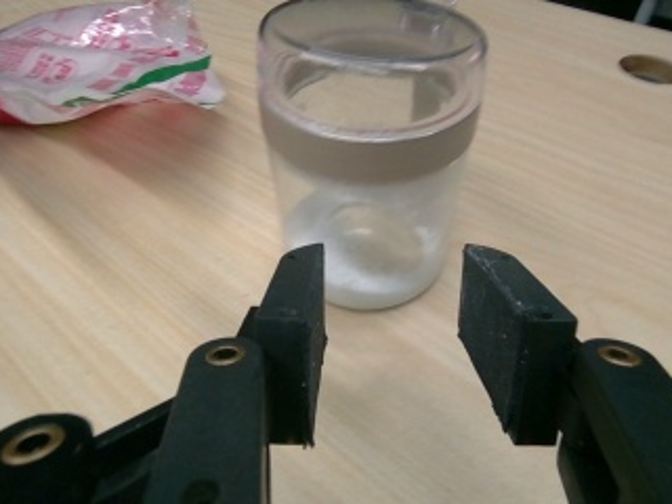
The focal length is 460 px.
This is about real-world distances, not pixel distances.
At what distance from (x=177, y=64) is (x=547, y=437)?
248 mm

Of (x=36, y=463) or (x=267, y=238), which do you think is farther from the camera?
(x=267, y=238)

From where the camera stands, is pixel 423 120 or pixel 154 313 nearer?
pixel 423 120

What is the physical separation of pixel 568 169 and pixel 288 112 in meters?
0.193

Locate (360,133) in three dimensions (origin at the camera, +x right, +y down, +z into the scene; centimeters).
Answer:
(0.8, -3.9, 14.8)

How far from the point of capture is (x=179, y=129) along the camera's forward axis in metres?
0.304

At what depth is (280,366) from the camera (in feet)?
0.243

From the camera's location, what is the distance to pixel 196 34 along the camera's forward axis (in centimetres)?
27.3

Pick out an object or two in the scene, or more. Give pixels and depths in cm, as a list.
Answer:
- bag [68, 55]: 25.9 cm
- jar [372, 148]: 14.9 cm

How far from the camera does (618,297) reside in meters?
0.207

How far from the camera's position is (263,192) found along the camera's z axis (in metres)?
0.261

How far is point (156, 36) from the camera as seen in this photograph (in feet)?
0.895

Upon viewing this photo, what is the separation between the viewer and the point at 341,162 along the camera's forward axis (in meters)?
0.155

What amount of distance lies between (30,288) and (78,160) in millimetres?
99

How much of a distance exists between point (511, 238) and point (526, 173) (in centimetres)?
5.8

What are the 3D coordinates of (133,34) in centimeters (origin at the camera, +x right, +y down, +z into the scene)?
(-12.0, -13.0, 27.5)

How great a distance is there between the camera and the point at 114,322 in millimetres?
205

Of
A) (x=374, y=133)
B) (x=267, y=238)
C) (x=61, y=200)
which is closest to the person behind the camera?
(x=374, y=133)
